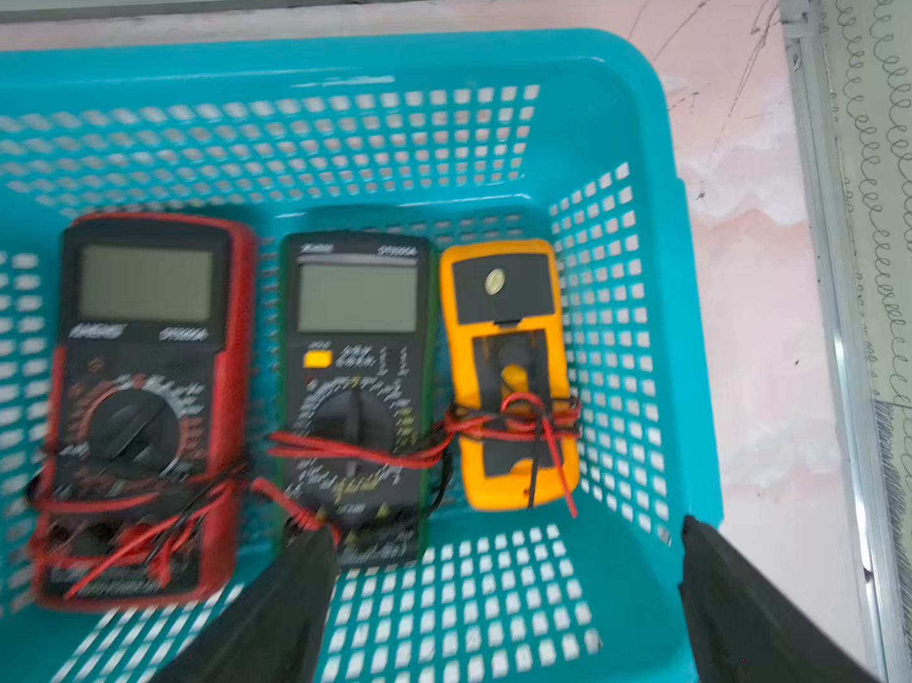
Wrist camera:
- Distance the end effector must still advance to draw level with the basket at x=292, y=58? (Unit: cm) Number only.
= 11.8
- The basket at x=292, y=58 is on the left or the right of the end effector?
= left
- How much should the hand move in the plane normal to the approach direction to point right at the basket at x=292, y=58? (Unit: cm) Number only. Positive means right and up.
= (-7.9, 9.5)
